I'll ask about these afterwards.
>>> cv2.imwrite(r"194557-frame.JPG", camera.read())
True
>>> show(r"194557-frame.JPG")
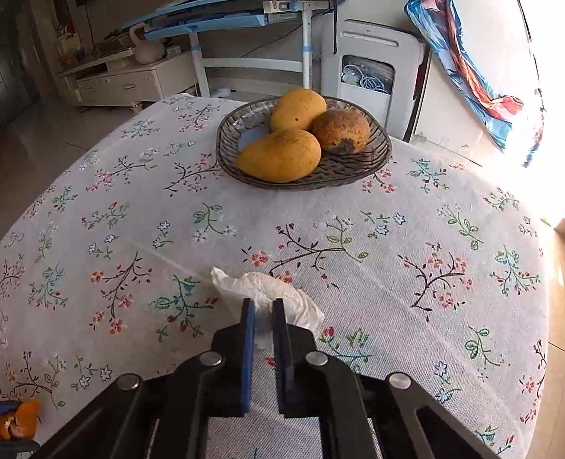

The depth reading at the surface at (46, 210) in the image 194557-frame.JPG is 19.3 centimeters.
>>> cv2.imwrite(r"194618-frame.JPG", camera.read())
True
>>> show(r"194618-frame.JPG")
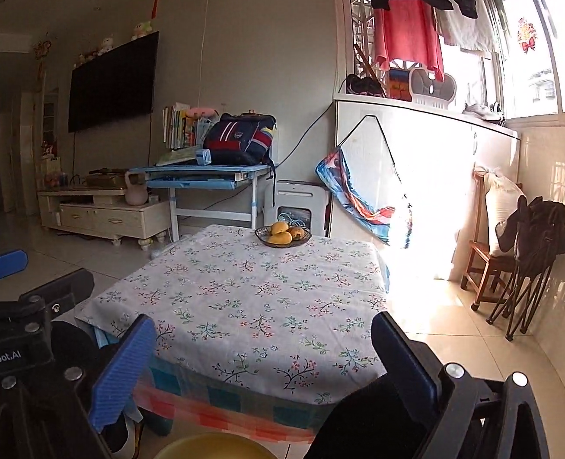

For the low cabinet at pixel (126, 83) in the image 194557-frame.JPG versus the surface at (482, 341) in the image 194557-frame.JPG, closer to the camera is the surface at (482, 341) in the image 194557-frame.JPG.
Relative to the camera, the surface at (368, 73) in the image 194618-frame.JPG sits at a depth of 153.1 centimeters.
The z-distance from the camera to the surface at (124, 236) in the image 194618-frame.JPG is 174.8 centimeters.
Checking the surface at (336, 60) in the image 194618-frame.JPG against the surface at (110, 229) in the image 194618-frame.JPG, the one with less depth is the surface at (336, 60) in the image 194618-frame.JPG.
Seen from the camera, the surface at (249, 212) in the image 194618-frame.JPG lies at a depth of 168.8 centimeters.
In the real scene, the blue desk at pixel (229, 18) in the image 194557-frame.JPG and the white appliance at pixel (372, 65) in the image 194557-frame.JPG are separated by 50.3 centimeters, point to point.
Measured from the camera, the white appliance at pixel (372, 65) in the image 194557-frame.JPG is 77.2 centimeters away.
